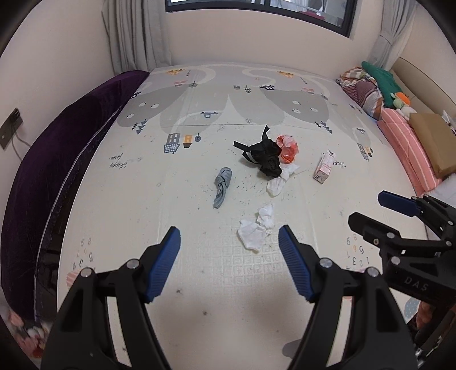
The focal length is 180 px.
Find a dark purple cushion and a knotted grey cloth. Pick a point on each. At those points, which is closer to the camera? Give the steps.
Dark purple cushion: at (97, 104), depth ≈ 58.6 cm
Knotted grey cloth: at (224, 178), depth ≈ 46.8 cm
Compare the depths: 46.8 < 58.6
Closer: knotted grey cloth
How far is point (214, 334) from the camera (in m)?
0.278
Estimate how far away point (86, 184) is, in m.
0.474
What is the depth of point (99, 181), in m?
0.482
